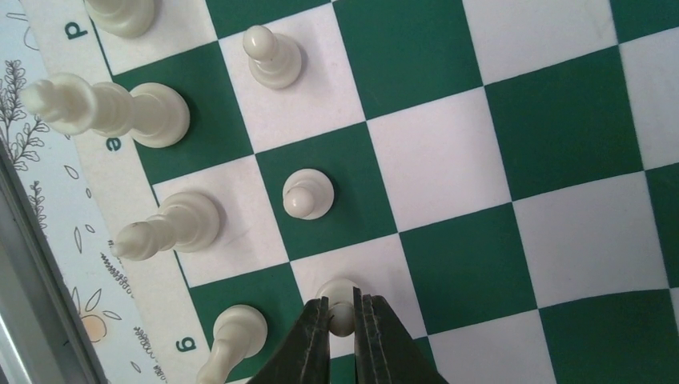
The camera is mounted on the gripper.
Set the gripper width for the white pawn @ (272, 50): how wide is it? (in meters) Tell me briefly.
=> The white pawn @ (272, 50) has a width of 0.015 metres.
